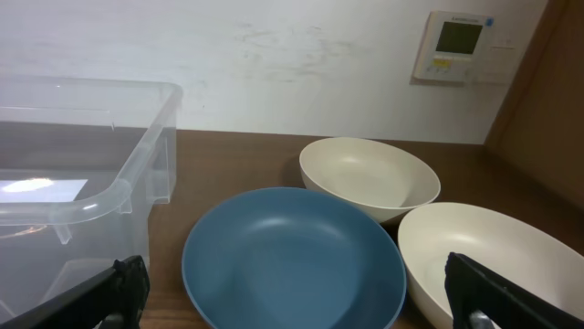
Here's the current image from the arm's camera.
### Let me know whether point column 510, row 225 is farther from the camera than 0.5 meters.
no

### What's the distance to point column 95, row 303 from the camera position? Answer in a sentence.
From the viewpoint of this photo, point column 95, row 303 is 0.073 meters away.

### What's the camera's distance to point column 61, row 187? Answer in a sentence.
Point column 61, row 187 lies at roughly 0.392 meters from the camera.

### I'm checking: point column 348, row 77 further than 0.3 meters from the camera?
yes

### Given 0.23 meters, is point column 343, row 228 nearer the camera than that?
no

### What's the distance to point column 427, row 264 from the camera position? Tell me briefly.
Point column 427, row 264 sits 0.336 meters from the camera.

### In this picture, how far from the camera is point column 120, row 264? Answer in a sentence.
The photo places point column 120, row 264 at a depth of 0.085 meters.

